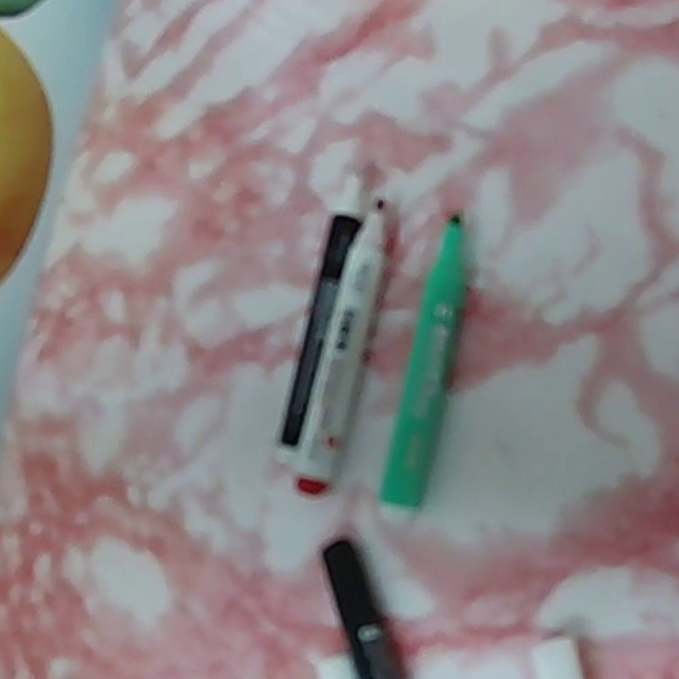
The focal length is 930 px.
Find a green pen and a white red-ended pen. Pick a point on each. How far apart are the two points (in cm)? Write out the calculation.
Green pen: at (446, 287), depth ≈ 35.4 cm
White red-ended pen: at (361, 281), depth ≈ 38.8 cm
Difference in the image plane ≈ 3.1 cm
Depth difference = 38.8 - 35.4 = 3.4 cm
Straight-line distance = √(difference in the image plane² + depth difference²) = √(3.1² + 3.4²) = 4.6 cm
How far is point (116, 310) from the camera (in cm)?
56.7
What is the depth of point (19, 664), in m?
0.552
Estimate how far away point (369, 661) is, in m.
0.329
